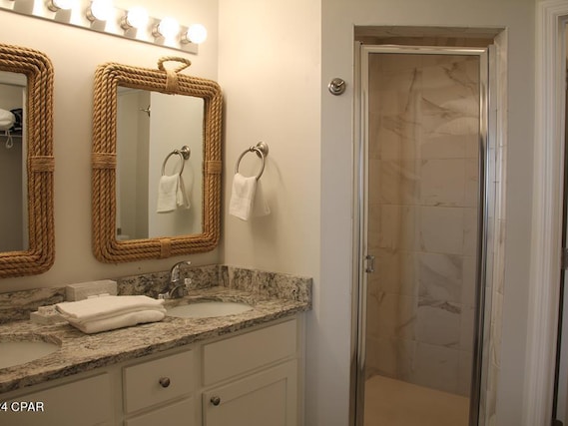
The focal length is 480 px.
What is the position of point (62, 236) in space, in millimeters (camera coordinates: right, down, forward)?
(-851, 92, 1858)

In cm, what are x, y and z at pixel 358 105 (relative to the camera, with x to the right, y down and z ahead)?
(30, -44, 195)

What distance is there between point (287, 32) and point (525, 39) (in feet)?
3.06

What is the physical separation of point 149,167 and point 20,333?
2.74 feet

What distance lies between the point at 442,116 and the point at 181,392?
197 centimetres

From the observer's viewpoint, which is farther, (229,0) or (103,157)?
(229,0)

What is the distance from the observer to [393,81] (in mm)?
2332

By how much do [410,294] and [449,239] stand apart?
39 cm

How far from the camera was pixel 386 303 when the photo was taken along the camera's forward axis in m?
2.72

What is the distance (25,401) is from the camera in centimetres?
124

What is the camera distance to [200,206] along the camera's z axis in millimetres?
2284

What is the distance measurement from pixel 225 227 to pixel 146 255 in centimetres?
43

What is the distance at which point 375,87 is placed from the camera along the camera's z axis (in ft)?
6.97

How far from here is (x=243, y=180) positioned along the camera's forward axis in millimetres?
2107

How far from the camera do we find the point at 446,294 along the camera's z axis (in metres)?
2.74

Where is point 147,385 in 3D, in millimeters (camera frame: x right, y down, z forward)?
(-420, 531, 1487)

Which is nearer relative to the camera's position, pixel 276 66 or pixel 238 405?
pixel 238 405

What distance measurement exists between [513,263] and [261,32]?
1.43 metres

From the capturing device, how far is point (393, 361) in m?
2.68

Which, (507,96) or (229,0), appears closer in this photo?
(507,96)

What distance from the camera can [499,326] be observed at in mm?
1875
